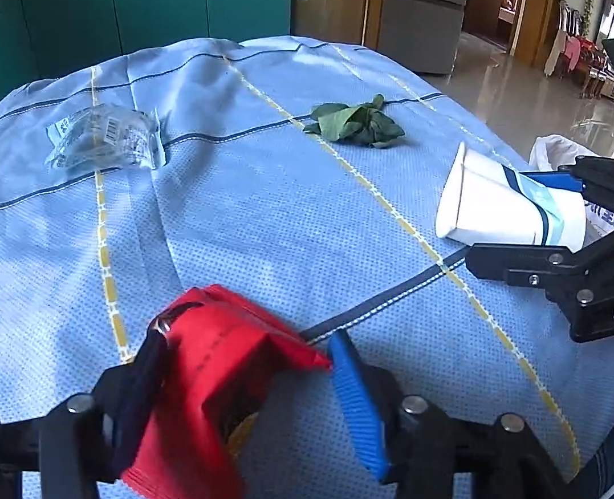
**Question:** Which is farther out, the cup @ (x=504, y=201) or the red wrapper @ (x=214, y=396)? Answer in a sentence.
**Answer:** In this photo, of the cup @ (x=504, y=201) and the red wrapper @ (x=214, y=396), the more distant one is the cup.

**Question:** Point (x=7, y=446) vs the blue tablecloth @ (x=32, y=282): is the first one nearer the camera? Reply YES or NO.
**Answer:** YES

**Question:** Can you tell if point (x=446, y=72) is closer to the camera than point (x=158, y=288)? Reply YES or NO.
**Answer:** NO

